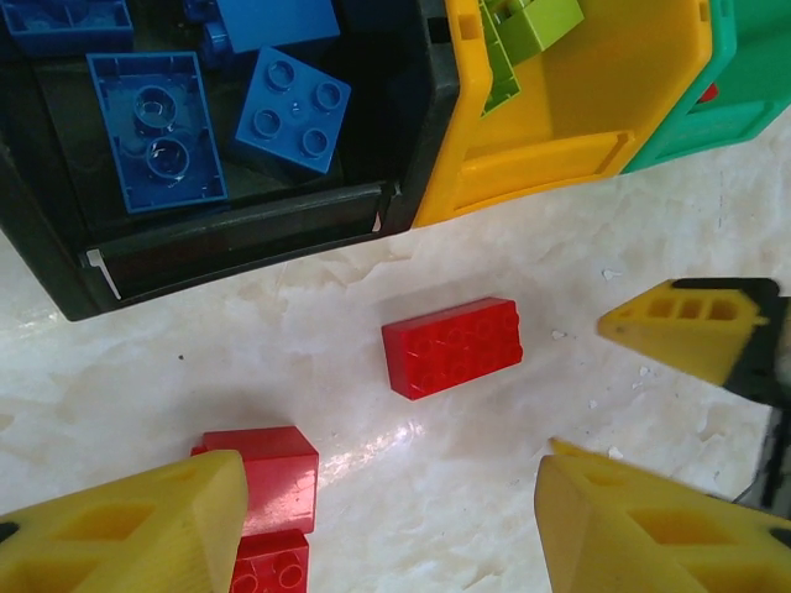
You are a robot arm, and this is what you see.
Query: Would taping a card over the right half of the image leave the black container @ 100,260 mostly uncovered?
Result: yes
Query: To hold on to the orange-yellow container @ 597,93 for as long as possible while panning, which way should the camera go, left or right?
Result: right
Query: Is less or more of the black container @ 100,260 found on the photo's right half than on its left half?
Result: less
